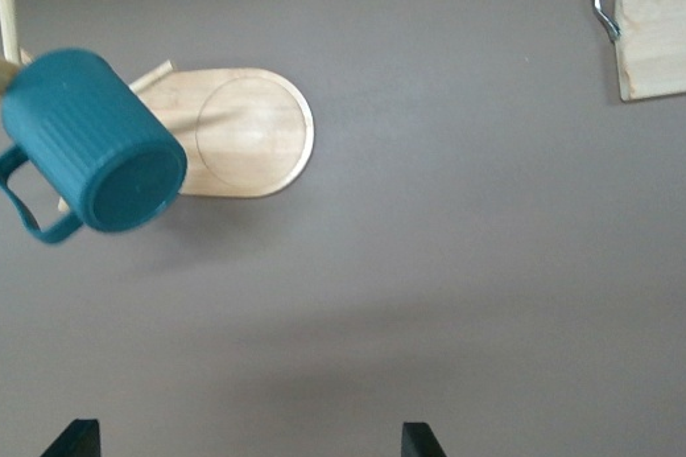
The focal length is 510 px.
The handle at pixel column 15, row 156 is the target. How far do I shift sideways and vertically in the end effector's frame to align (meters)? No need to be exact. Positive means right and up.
[-0.17, 0.10]
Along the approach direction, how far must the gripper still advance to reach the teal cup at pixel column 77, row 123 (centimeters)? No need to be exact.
14
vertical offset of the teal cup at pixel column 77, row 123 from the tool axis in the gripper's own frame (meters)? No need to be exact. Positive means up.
0.12
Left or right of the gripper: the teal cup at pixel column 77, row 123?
left
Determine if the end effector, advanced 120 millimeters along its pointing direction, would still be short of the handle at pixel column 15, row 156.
Yes
